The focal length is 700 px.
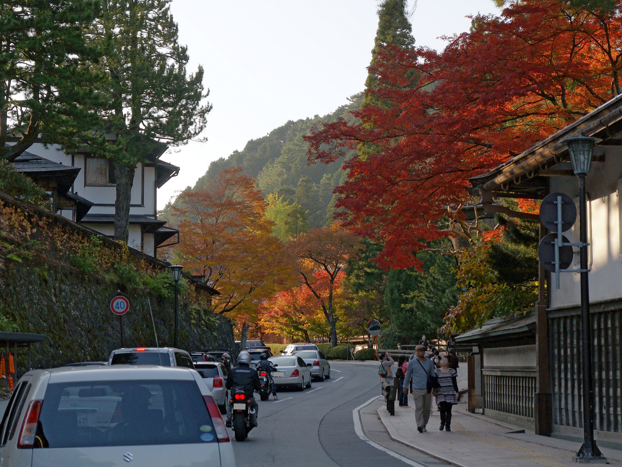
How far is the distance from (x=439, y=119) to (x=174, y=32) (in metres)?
23.9

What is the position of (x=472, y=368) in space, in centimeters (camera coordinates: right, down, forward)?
(501, 416, 2157)

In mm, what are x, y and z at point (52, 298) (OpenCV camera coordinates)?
(-8005, 2019, 21561)

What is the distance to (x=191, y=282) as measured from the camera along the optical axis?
1672 inches

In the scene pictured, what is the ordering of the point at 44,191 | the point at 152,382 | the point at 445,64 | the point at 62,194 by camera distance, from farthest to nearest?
1. the point at 62,194
2. the point at 44,191
3. the point at 445,64
4. the point at 152,382

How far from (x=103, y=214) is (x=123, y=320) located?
1348 centimetres

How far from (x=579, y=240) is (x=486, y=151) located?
4208mm

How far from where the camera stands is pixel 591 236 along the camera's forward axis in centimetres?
1312

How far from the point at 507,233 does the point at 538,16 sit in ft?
16.7

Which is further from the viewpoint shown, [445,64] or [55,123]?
[55,123]

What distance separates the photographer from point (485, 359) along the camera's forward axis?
19942 mm

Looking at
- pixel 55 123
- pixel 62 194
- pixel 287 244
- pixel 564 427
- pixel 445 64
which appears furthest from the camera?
pixel 287 244

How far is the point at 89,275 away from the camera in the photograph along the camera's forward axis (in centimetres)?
2537

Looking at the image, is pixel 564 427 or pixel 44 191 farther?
pixel 44 191

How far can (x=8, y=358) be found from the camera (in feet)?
50.5

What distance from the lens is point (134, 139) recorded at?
34.0 metres

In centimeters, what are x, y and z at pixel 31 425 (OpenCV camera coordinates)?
(-191, 131, 475)

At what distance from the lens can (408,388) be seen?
18.8 metres

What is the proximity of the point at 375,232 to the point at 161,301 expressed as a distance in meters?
17.0

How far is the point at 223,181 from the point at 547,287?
3471 centimetres

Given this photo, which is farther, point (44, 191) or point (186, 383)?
point (44, 191)

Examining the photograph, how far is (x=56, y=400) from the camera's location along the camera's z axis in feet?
16.1

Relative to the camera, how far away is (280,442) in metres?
13.7
